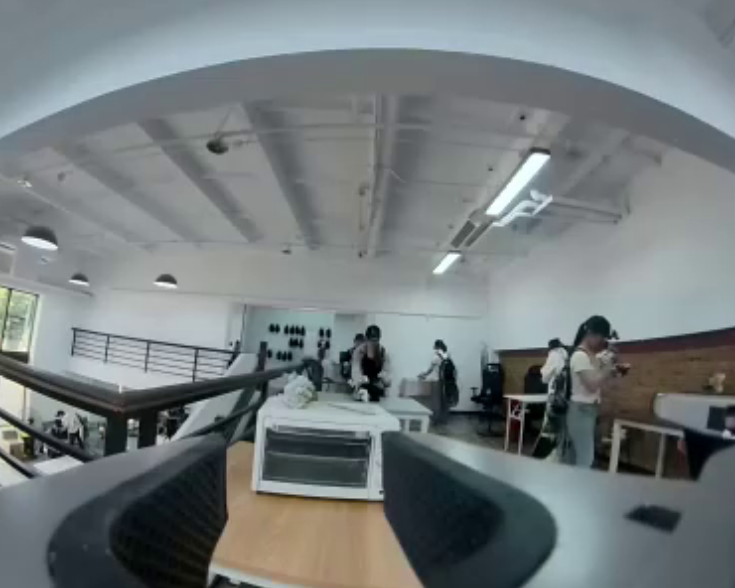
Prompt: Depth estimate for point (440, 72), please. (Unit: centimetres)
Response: about 95.0 cm

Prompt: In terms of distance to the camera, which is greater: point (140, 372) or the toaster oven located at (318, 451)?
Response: point (140, 372)

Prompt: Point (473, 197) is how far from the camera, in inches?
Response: about 169.9 in

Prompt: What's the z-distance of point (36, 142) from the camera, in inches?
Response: about 35.9 in

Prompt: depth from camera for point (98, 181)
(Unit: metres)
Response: about 3.566 m

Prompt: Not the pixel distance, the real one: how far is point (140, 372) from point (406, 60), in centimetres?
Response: about 801.9 cm

